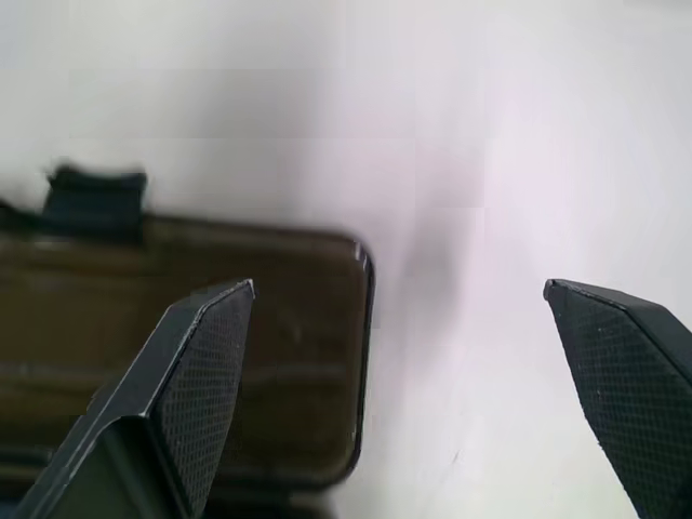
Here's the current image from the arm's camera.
Guess how far the point at (23, 212) is from the lens.
I'd say 146mm.

between the point at (391, 337) and the point at (577, 318) which is further from camera
The point at (391, 337) lies farther out.

What is the distance between the camera and the point at (462, 439)?
Its depth is about 137mm.

The point at (487, 201) — depth?
Estimated at 159mm.

Camera-to-point at (441, 500) range?
Its depth is about 133mm.

How far from the camera would you say the point at (404, 300) is?
Maybe 148mm.

